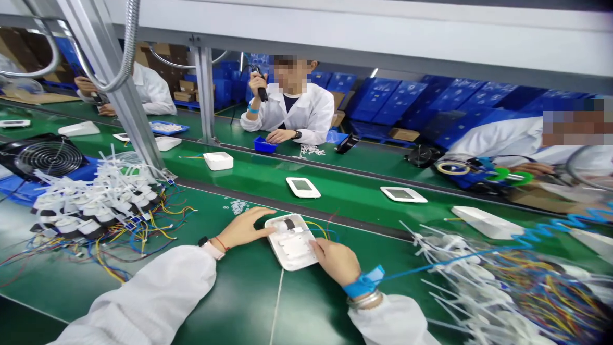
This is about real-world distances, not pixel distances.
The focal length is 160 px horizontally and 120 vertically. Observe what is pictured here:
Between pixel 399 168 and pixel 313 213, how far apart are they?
87.2 cm

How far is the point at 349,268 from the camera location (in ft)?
1.084

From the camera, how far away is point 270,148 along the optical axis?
71.7cm

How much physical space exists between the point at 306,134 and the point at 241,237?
707 mm

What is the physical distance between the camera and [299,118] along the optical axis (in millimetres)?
934

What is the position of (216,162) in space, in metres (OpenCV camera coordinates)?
(-0.337, -0.053, 0.554)

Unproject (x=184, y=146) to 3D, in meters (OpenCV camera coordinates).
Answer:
(-0.569, -0.166, 0.646)

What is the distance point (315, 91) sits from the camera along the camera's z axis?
0.842 metres

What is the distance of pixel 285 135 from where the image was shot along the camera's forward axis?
29.58 inches

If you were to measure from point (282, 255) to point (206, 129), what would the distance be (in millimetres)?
680

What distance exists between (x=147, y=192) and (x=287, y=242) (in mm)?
391

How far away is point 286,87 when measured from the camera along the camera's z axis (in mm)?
727

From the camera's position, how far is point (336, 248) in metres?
0.349

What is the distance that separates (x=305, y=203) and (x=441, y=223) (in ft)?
1.406

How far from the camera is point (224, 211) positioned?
0.400 m

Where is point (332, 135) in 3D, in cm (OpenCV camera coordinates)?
(22.7, -45.7, 166.6)

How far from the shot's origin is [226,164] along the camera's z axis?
56.6 cm

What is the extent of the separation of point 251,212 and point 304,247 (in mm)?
154
